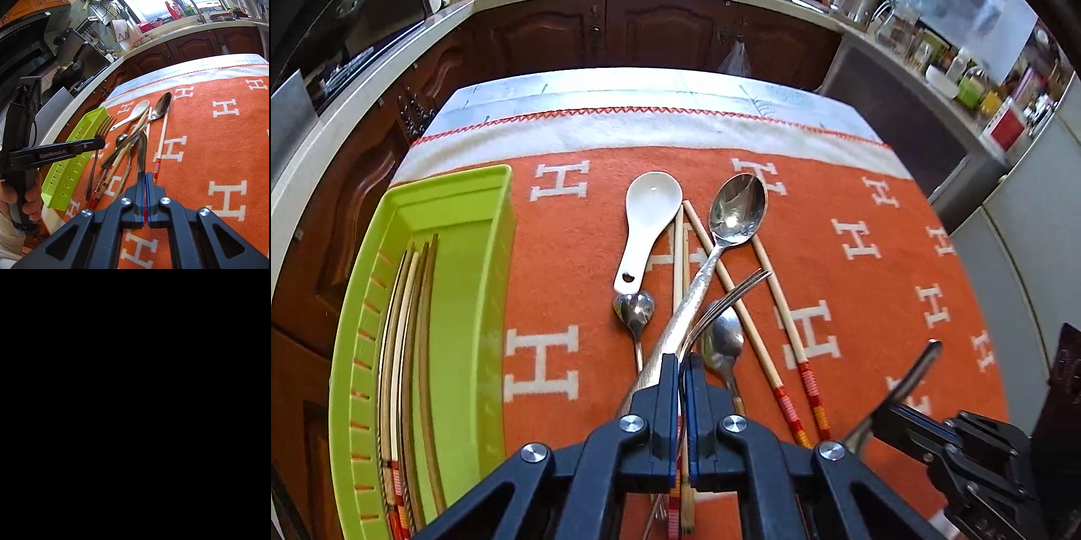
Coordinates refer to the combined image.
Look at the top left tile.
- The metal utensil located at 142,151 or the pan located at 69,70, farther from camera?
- the pan
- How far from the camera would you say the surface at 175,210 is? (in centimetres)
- ~6.4 cm
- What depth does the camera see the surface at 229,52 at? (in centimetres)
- ~53.6 cm
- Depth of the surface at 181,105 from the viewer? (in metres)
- ~0.232 m
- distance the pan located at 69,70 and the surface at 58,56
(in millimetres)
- ~505 mm
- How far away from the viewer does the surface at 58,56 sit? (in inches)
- ~33.9 in
